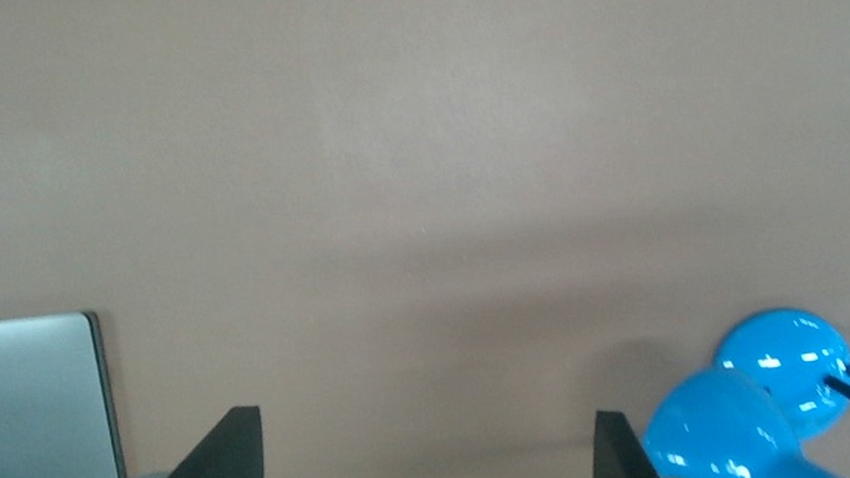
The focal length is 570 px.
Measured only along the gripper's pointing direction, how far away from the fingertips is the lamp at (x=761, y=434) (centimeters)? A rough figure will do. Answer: 17 cm or so.
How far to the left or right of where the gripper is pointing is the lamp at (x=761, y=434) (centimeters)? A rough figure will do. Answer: 19 cm to the right or so.
